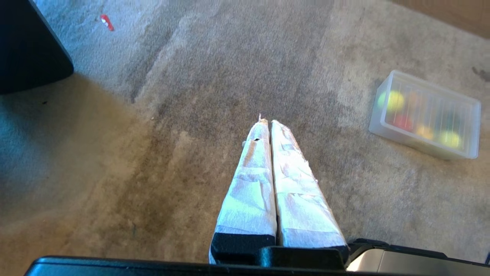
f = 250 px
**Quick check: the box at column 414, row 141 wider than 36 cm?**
No

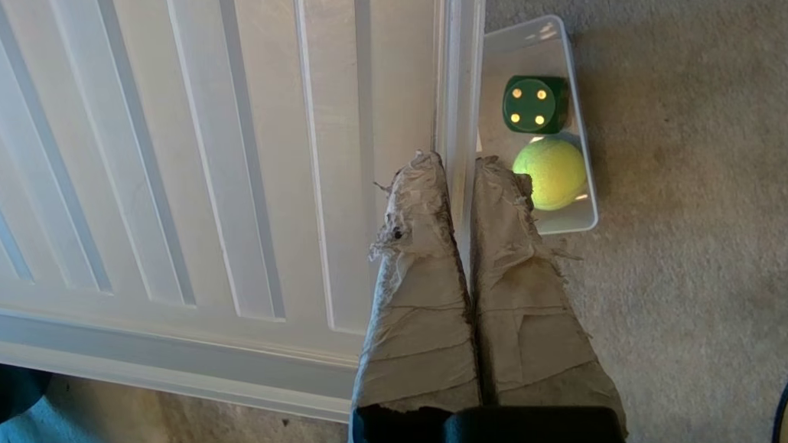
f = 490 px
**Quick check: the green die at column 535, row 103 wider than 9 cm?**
No

